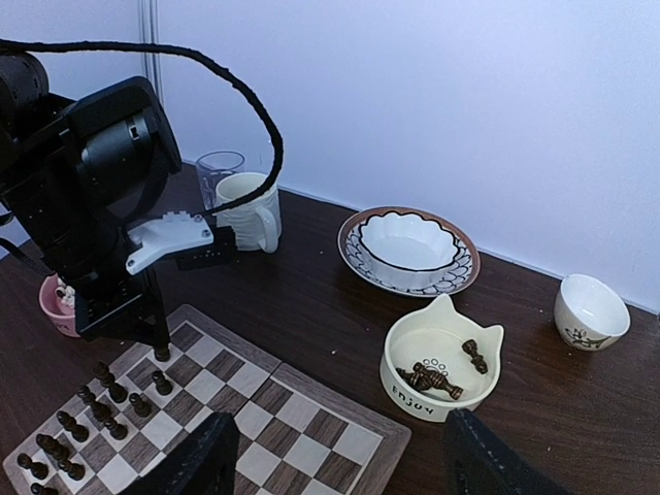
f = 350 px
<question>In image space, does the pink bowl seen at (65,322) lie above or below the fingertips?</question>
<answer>above</answer>
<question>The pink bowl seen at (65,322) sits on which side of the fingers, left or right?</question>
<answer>left</answer>
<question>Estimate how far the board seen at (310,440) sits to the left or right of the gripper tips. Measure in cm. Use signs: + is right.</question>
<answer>-2.3</answer>
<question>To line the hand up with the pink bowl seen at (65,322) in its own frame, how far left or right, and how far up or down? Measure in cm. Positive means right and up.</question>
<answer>[-32.1, -12.6]</answer>
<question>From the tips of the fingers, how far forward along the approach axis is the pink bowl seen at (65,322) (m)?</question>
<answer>0.194</answer>
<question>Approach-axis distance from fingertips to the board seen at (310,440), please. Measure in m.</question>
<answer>0.116</answer>
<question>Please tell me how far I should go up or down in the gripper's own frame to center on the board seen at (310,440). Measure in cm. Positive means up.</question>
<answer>-17.5</answer>
